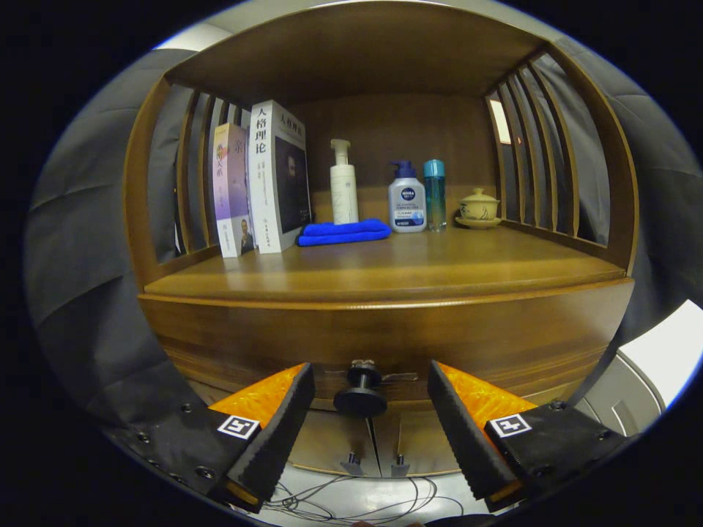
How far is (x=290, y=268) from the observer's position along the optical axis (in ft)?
0.765

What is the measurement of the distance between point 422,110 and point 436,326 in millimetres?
507

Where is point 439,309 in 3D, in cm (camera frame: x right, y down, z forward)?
(5.5, 3.3, 14.0)

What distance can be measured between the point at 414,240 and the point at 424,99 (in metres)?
0.393

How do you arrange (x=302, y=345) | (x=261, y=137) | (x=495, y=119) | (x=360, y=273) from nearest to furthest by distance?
(x=302, y=345), (x=360, y=273), (x=261, y=137), (x=495, y=119)

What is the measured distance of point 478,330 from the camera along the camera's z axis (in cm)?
13.9

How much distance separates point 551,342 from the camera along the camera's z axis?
131 mm

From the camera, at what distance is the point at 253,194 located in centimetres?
30.3

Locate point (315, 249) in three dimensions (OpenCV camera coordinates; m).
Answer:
(-0.047, -0.022, 0.315)

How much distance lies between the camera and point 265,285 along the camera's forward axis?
190mm

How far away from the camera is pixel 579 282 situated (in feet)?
0.416

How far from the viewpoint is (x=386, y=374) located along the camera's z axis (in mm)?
157

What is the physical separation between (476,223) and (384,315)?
326 millimetres

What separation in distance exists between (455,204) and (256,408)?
0.507 metres

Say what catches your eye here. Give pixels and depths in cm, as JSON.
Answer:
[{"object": "blue-capped pump bottle", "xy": [406, 201], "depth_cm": 36.8}, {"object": "countertop", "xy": [398, 271], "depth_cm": 19.4}, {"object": "teal bottle", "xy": [435, 192], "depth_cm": 36.9}, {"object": "folded blue cloth", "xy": [344, 232], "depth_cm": 34.2}, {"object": "lidded cup", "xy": [478, 208], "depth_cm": 37.1}, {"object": "white pump bottle", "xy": [343, 187], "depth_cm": 38.6}]

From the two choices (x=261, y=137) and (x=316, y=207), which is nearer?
(x=261, y=137)

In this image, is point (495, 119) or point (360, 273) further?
point (495, 119)

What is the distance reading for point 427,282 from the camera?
0.162 metres
